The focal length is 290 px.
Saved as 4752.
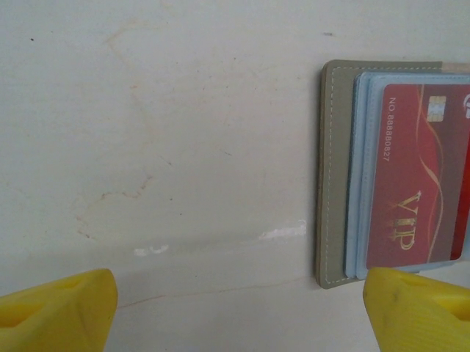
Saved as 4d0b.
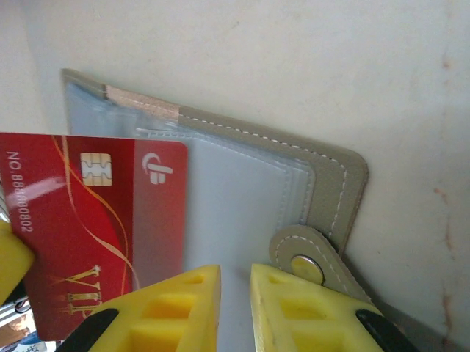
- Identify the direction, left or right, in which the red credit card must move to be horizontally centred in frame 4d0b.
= right
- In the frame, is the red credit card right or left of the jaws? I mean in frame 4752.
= right
